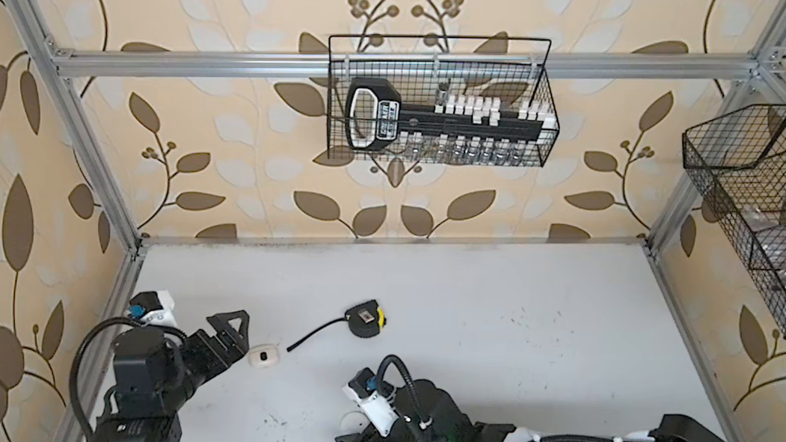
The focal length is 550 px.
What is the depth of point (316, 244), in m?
1.231
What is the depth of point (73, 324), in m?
1.014
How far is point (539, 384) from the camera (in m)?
1.006
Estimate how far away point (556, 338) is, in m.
1.067
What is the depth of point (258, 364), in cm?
100.9
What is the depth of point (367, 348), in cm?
104.9
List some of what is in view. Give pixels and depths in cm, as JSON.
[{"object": "black yellow tape measure", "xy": [366, 320], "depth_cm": 105.0}]
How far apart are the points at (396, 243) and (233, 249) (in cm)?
36.5
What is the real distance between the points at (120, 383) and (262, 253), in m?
0.650
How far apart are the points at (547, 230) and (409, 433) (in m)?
0.735
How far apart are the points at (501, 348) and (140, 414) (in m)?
0.677
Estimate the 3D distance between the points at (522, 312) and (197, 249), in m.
0.713
